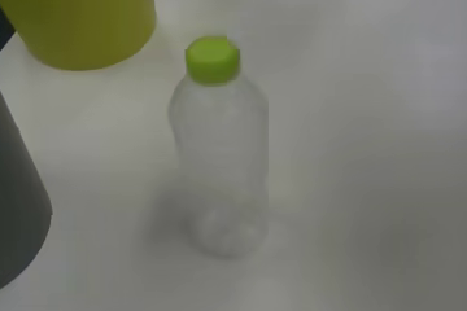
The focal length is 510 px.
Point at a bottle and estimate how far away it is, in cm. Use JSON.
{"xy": [219, 152], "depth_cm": 32.8}
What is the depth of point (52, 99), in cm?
55.1
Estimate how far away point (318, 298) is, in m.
0.429
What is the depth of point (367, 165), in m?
0.508
